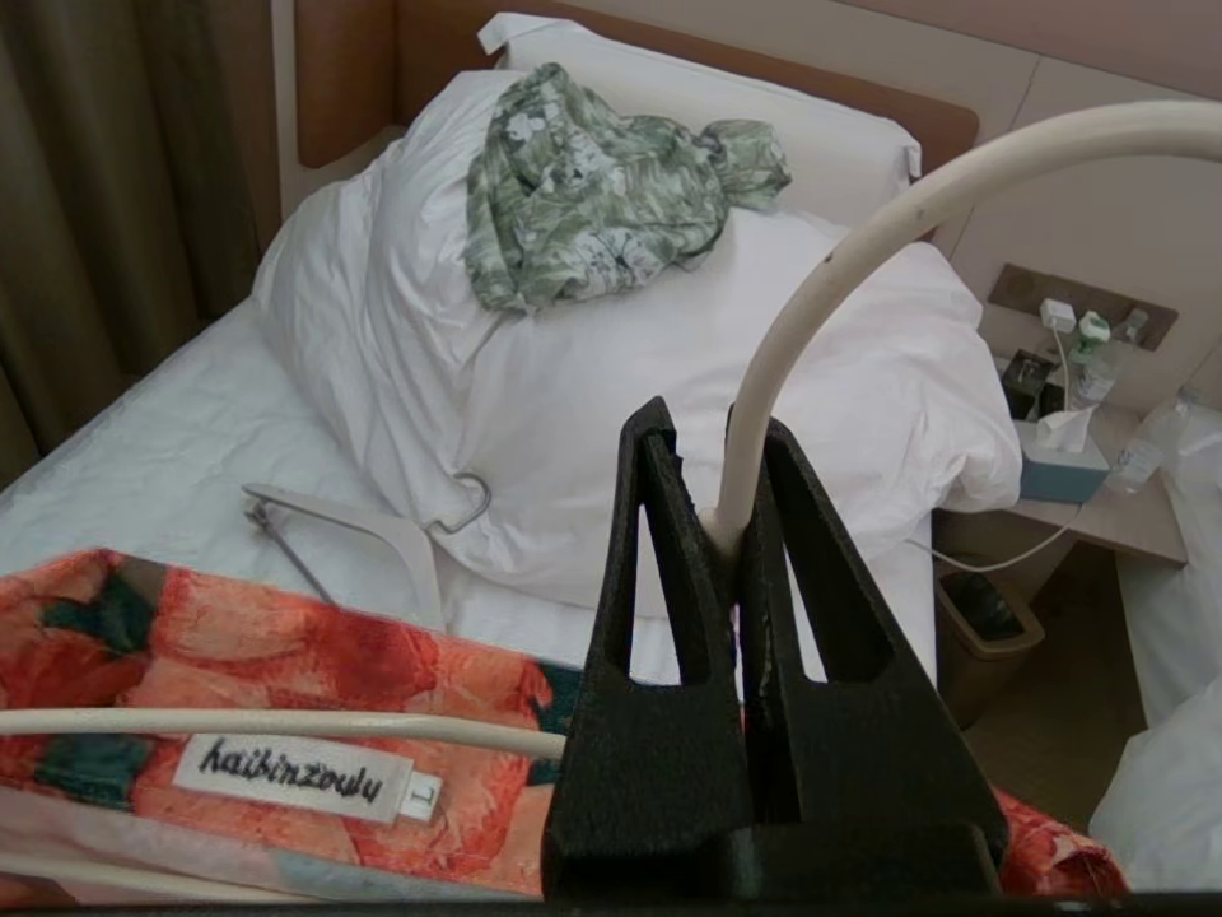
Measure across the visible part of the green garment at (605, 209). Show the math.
Actual span ≈ 30.6 cm
Opposite edges: (469, 171), (714, 240)
Span in the image = √((714 − 469)² + (240 − 171)²) = 255 px
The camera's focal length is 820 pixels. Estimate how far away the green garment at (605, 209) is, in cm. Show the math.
Depth = focal length × actual span ÷ span in the image = 820 × 30.6 ÷ 255 = 98.4 cm
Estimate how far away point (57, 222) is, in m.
1.572
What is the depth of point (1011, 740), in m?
1.684
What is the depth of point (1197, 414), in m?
1.559
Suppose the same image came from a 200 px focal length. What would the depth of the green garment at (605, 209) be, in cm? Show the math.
Depth = focal length × actual span ÷ span in the image = 200 × 30.6 ÷ 255 = 24.0 cm
